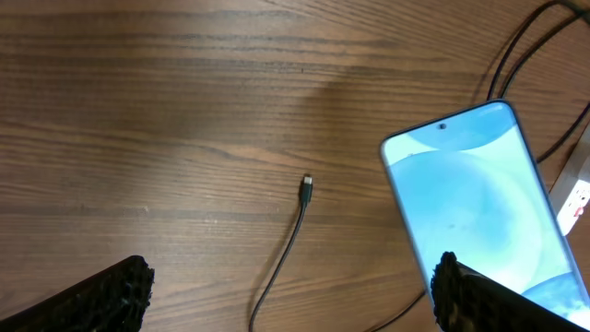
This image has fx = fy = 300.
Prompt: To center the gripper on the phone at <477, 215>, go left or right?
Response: I'd say right.

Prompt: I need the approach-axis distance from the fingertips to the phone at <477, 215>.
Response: Looks like 6.9 cm.

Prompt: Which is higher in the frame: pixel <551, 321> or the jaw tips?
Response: In the frame, the jaw tips appear higher than pixel <551, 321>.

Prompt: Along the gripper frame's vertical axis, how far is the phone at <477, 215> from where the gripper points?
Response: You'd move 2.7 cm down.

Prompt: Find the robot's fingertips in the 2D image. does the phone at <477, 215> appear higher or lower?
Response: The phone at <477, 215> is higher in the 2D image.

